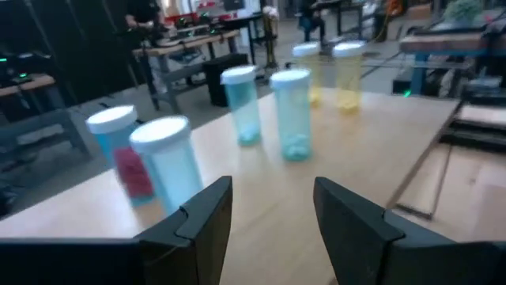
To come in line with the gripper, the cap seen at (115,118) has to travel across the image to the right.
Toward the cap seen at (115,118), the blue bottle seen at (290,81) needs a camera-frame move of 10.5cm left, 2.5cm down and 1.5cm back.
